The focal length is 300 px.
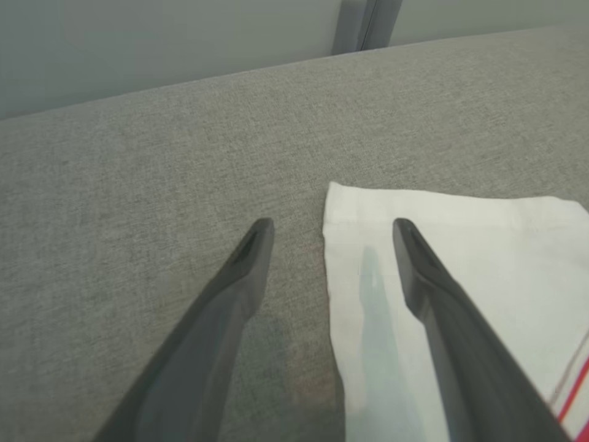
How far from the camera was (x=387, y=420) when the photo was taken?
10.2 centimetres

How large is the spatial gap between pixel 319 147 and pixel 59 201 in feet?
0.38

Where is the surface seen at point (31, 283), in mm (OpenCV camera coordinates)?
(-97, 23, 115)

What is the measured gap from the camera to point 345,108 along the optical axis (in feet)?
0.51

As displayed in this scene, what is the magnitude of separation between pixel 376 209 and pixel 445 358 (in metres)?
0.07

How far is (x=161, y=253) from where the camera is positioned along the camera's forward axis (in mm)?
121

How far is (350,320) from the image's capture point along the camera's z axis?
0.371ft

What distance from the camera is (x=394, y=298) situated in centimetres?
11.7

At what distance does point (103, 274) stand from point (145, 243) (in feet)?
0.06

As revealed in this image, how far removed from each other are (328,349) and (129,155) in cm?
12.0

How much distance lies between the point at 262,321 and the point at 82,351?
6.2 centimetres

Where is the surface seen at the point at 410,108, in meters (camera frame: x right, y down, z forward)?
(0.065, -0.063, 0.159)

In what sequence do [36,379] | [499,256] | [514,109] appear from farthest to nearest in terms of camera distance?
1. [514,109]
2. [499,256]
3. [36,379]

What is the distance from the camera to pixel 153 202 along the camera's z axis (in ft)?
0.42

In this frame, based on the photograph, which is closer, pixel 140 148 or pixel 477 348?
pixel 477 348

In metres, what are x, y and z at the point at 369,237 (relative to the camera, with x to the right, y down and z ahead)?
(0.032, 0.007, 0.124)

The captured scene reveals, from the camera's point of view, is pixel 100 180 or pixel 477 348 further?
pixel 100 180

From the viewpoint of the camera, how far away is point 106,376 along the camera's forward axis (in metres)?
0.10

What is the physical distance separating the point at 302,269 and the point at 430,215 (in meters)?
0.06

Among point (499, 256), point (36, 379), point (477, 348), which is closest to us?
point (477, 348)

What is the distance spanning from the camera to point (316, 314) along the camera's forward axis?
0.373 ft

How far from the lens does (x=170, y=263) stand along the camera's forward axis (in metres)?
0.12

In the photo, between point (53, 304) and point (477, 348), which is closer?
point (477, 348)
